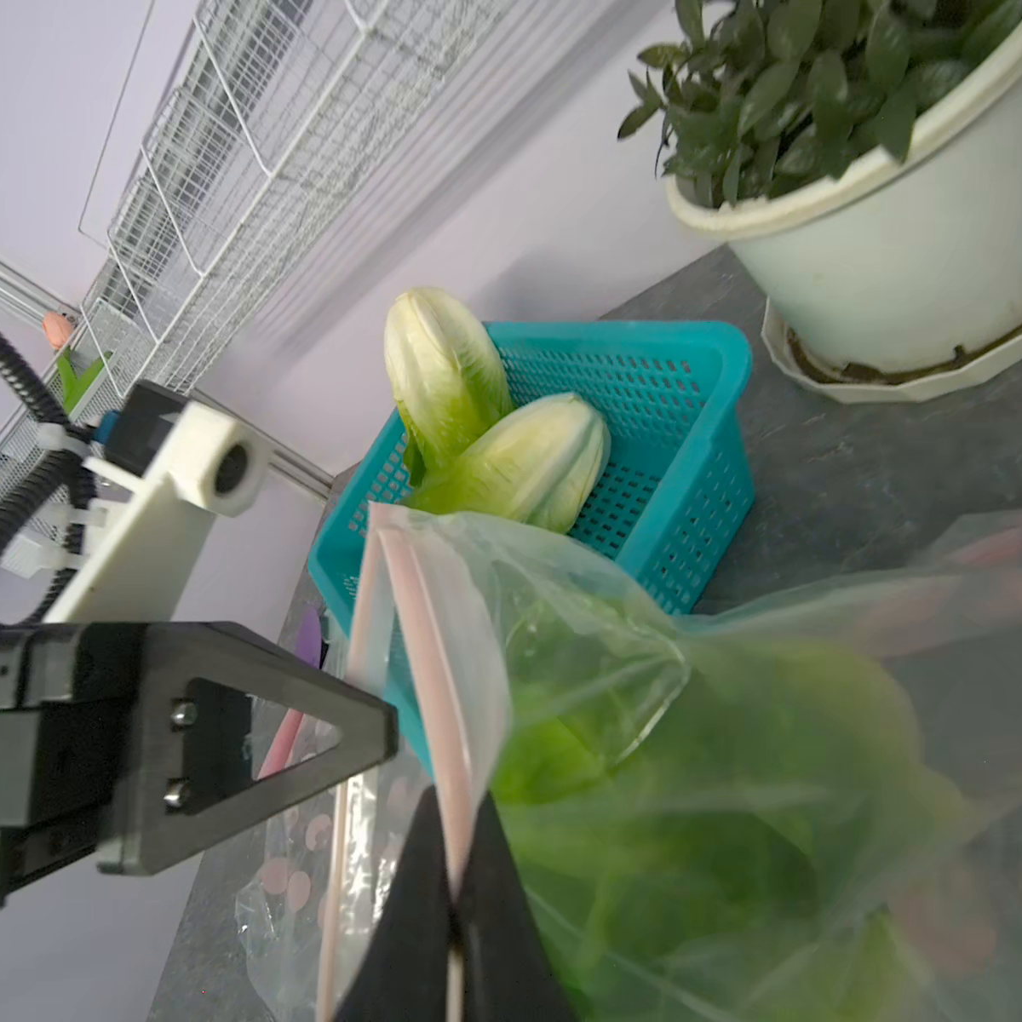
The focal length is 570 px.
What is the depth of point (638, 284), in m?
0.547
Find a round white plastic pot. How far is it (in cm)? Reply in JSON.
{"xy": [907, 261], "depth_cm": 25.4}
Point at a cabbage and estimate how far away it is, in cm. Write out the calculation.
Pixel: (447, 374)
Edge pixels: (393, 391), (503, 368)
Size in pixels = √((503 − 393)² + (391 − 368)²) = 112 px
True size ≈ 9.6 cm
Distance = focal length × true size / size in pixels = 570 × 9.6 / 112 = 48.9 cm
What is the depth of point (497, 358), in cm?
49.9
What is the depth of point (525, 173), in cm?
50.1
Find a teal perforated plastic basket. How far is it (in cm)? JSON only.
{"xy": [663, 377], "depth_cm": 34.6}
